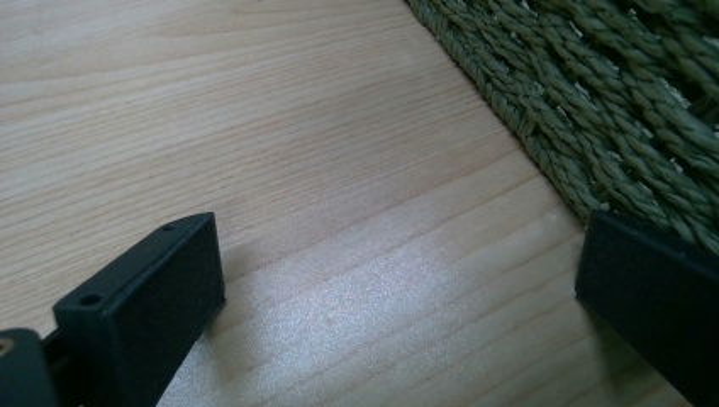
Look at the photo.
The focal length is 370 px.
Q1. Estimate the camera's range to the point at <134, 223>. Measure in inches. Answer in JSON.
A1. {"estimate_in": 5.6}

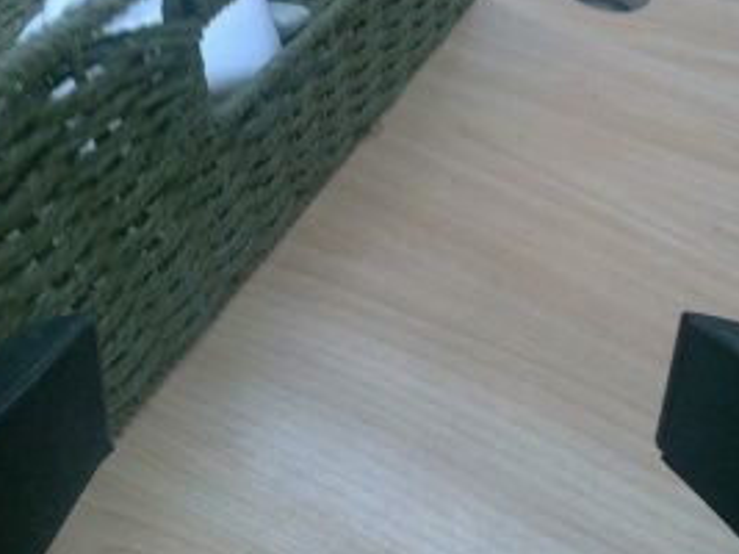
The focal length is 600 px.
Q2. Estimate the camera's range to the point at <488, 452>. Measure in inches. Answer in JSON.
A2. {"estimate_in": 7.8}

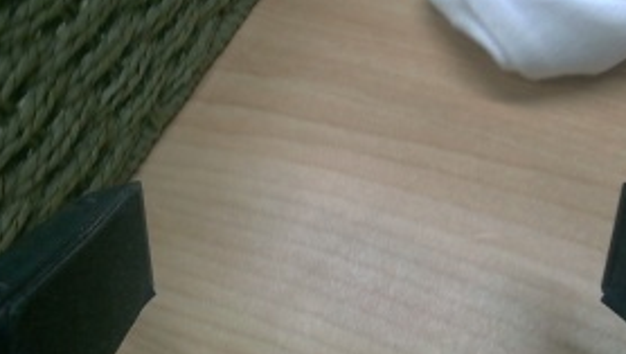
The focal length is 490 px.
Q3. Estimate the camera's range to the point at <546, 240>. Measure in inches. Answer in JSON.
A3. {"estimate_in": 4.9}

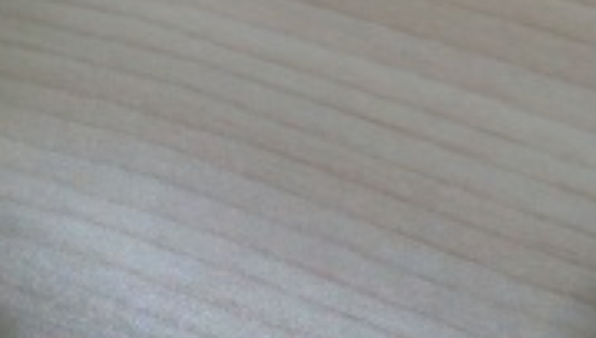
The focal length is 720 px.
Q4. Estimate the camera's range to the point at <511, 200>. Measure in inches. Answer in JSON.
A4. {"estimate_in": 4.4}

